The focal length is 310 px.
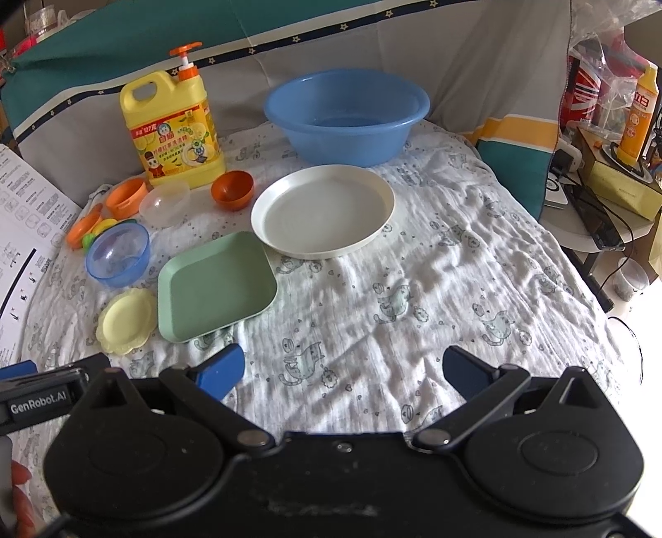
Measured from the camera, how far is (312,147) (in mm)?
430

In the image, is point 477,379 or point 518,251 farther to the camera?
point 518,251

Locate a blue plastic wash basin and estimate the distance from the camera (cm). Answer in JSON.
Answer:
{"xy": [345, 114], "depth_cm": 56.1}

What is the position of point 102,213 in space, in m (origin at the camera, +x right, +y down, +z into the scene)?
(-0.491, -0.123, 0.478)

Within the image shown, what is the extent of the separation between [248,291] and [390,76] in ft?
1.53

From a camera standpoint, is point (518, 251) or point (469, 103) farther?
point (469, 103)

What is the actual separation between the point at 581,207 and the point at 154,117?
2.486 feet

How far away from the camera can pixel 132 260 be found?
0.37 meters

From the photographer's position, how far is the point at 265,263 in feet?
1.10

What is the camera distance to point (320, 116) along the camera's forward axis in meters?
0.56

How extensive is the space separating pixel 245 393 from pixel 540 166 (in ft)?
1.75

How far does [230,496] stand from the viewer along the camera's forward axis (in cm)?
3.9

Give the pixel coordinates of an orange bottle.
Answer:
[638, 112]

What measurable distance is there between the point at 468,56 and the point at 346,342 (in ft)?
1.90

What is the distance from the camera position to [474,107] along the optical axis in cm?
53.0

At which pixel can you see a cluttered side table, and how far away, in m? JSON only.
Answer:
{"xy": [561, 223], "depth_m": 0.419}

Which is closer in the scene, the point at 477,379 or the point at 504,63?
the point at 477,379

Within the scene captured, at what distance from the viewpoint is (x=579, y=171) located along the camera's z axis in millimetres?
496

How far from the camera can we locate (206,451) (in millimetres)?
47

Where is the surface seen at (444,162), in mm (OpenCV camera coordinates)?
(162, -176, 450)
